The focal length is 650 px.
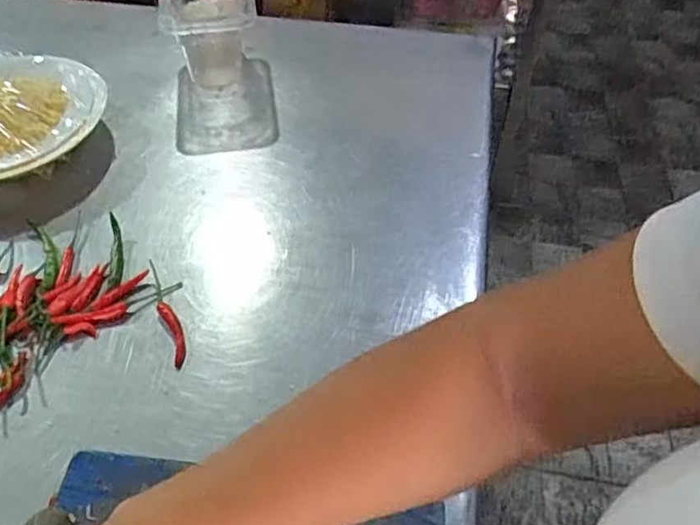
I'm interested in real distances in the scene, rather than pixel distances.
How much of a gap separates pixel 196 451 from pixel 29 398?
0.141 m

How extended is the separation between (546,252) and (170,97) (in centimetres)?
144.8

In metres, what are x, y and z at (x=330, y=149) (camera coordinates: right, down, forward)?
(-0.022, -0.121, 0.698)

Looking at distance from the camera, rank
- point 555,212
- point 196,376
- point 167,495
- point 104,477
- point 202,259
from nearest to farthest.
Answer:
1. point 167,495
2. point 104,477
3. point 196,376
4. point 202,259
5. point 555,212

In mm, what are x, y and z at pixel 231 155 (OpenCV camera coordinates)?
(-128, -116, 694)

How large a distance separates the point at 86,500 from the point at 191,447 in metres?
0.077

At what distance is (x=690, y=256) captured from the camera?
0.790 ft

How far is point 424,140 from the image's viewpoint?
2.368ft

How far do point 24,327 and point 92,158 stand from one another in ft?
0.720

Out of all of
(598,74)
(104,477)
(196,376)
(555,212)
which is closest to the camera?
(104,477)

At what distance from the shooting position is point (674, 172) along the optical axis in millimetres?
2301

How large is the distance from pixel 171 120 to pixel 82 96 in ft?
0.323

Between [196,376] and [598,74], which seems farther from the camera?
[598,74]

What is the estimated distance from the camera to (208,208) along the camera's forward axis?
629 mm

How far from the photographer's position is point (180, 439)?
46.2 cm

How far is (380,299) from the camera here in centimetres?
56.0

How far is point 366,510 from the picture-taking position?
0.317 metres

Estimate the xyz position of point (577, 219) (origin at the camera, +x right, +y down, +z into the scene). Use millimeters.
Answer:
(685, -134, 2059)

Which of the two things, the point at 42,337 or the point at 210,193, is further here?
the point at 210,193

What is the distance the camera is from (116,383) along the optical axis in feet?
1.621

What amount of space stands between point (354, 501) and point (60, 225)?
436mm

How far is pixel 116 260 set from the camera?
562 millimetres

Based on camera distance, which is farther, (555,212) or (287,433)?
(555,212)
